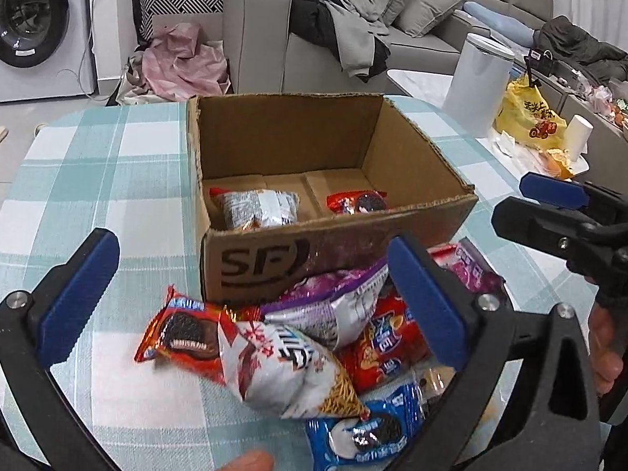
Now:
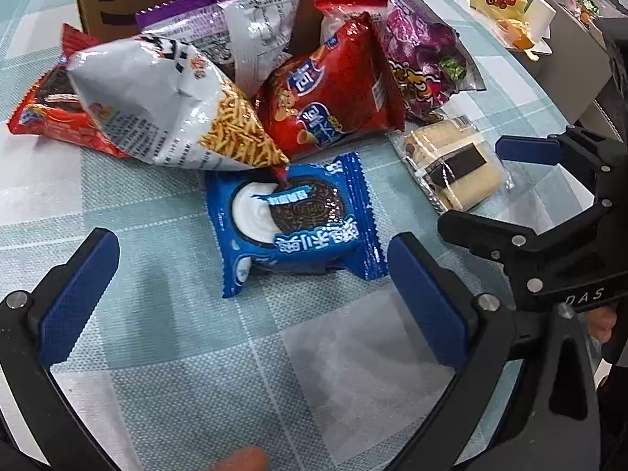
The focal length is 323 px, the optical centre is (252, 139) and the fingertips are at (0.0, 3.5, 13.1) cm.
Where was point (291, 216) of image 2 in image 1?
[366, 440]
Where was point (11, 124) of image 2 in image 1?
[136, 356]
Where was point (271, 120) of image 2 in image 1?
[357, 366]
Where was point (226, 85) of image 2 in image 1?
[337, 376]
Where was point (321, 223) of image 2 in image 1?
[385, 442]
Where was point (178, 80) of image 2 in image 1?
[304, 375]
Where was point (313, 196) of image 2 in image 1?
[381, 425]
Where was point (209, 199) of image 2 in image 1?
[307, 424]
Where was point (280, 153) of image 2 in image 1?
[364, 403]
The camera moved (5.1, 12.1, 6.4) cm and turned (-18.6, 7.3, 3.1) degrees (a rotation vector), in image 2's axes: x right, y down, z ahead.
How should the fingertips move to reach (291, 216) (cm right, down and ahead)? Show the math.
In image 1: (366, 440)
Lens distortion: too large to triangulate
Depth by eye: about 15.5 cm
Right of the camera = (x - centre x) * depth / focal length = (291 - 252) * 15.5 / 323 = 1.9 cm
Down from the camera = (y - centre y) * depth / focal length = (216 - 139) * 15.5 / 323 = 3.7 cm
From the fingertips = (right, down, depth) - fingertips = (1.9, 3.7, 15.5) - (0.0, 3.5, 13.1) = (1.9, 0.2, 2.4) cm
Between the fingers? no
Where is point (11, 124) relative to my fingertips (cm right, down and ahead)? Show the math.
In image 1: (136, 356)
Lens distortion: too large to triangulate
Depth by eye: about 18.1 cm
Right of the camera: about -17.0 cm
Down from the camera: about -1.1 cm
From the fingertips = (right, down, depth) - fingertips = (-17.0, -1.1, 18.1) - (0.0, 3.5, 13.1) = (-17.0, -4.6, 5.0) cm
Between the fingers? no
